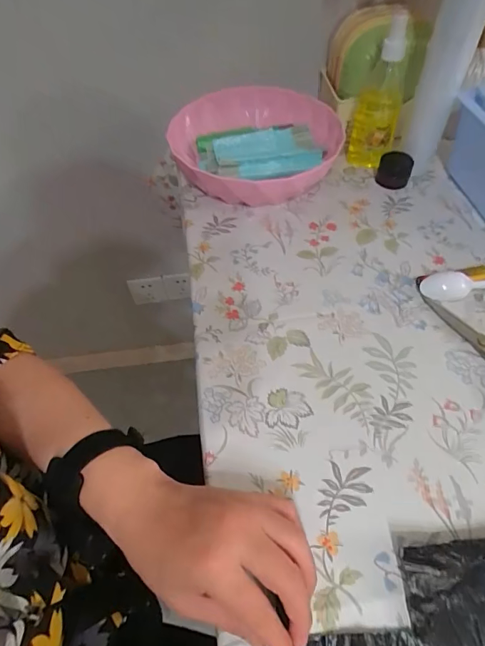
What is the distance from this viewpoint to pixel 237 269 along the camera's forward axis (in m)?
0.477

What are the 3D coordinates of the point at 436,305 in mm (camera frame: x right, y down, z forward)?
(210, -19, 435)

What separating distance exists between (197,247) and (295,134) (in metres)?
0.225

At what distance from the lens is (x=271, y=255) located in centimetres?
49.1

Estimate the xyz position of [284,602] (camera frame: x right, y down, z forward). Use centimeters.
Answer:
(2.6, 17.2, 24.8)

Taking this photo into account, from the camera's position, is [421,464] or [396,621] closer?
[396,621]

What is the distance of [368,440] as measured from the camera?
1.155 feet

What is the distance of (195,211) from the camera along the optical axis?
1.785 ft

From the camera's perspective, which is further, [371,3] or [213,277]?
[371,3]

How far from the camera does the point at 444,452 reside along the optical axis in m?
0.342

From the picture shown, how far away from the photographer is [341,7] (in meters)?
0.503

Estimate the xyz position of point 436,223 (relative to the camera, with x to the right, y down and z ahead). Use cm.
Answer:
(24.9, -12.7, 51.4)

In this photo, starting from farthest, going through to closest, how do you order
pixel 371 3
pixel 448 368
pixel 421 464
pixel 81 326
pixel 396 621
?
pixel 81 326 → pixel 371 3 → pixel 448 368 → pixel 421 464 → pixel 396 621

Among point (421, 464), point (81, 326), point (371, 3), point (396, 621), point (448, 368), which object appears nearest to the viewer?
point (396, 621)

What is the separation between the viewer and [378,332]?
0.417 meters

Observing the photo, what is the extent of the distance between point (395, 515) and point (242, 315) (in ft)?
0.763

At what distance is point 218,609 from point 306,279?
0.326 m

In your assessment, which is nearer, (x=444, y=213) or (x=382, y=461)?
(x=382, y=461)

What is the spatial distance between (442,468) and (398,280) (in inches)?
8.38

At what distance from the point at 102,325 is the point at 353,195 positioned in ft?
2.532

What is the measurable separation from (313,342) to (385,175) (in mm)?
303

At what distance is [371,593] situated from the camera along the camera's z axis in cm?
28.5

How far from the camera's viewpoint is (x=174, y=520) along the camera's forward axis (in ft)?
0.859
